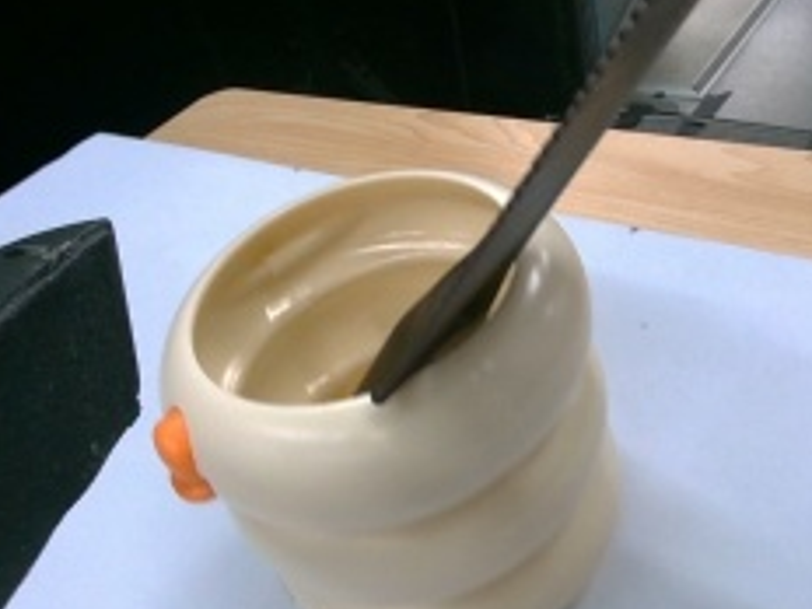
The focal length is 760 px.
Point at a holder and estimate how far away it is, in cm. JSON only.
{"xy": [397, 432], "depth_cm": 14.4}
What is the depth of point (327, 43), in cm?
142.8
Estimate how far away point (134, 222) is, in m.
0.420
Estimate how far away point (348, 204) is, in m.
0.205
